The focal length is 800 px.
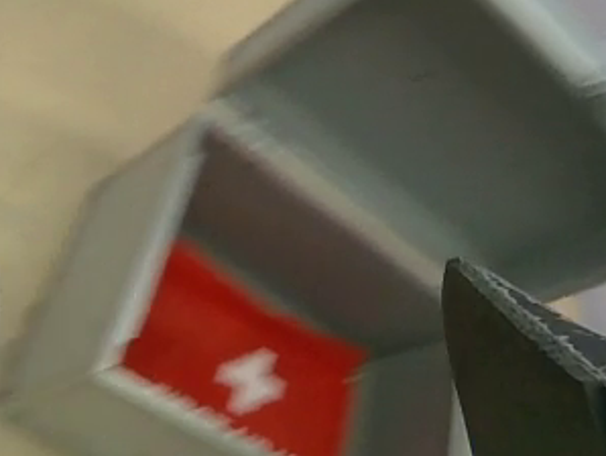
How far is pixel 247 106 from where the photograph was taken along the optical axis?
0.43 m

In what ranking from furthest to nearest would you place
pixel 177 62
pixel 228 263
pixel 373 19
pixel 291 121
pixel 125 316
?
pixel 177 62 → pixel 228 263 → pixel 291 121 → pixel 373 19 → pixel 125 316

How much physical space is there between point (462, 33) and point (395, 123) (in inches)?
3.05

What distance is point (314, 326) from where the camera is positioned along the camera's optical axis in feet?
1.90

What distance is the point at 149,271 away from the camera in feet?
1.21

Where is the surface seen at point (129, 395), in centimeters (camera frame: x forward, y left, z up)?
(34.3, 7.5, -7.1)

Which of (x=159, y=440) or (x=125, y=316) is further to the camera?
(x=159, y=440)

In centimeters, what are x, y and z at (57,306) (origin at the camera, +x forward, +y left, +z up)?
(42.9, 13.3, -4.2)

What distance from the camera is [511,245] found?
53.2cm

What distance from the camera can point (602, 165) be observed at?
0.45 metres

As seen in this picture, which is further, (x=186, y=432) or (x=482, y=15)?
(x=482, y=15)

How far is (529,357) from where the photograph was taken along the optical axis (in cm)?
10.8

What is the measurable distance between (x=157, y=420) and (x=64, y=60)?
267mm

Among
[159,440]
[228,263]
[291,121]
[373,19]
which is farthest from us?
[228,263]

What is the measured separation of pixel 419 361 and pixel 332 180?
164 millimetres

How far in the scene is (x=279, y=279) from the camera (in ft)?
1.78

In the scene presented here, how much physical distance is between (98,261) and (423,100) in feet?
0.65

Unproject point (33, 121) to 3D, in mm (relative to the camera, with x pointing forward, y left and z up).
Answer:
(483, 169, 67)

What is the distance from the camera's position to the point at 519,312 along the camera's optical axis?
4.64 inches

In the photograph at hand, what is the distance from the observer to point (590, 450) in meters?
0.09

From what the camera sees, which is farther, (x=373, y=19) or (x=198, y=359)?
(x=198, y=359)

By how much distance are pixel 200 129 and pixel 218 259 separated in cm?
13.8
